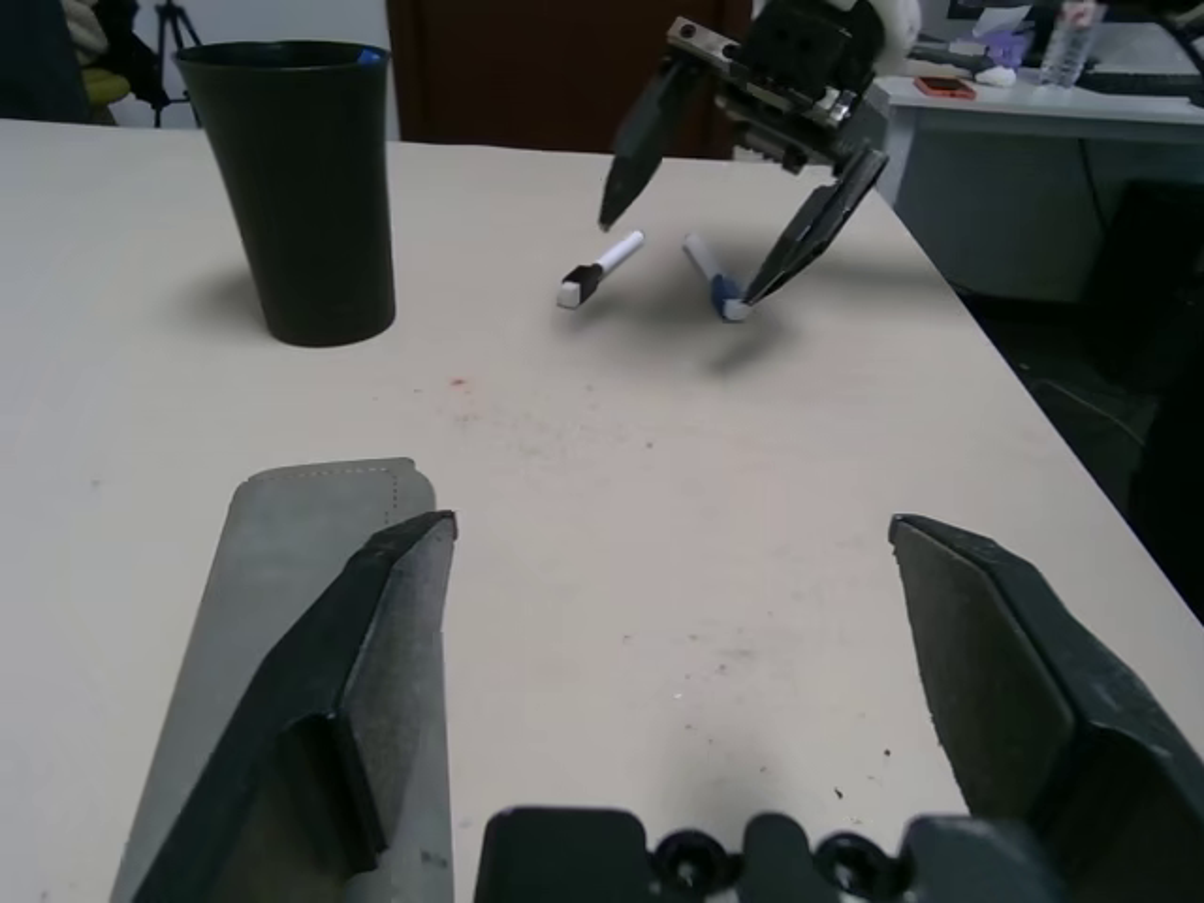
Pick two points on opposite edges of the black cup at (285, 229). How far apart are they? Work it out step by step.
Real size ≈ 13.2 cm
Opposite edges: (281, 44), (288, 341)
Apparent size = sqrt((288 - 281)^2 + (341 - 44)^2) = 297 px
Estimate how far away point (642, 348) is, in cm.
34.3
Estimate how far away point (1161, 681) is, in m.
0.193
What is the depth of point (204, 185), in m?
0.531
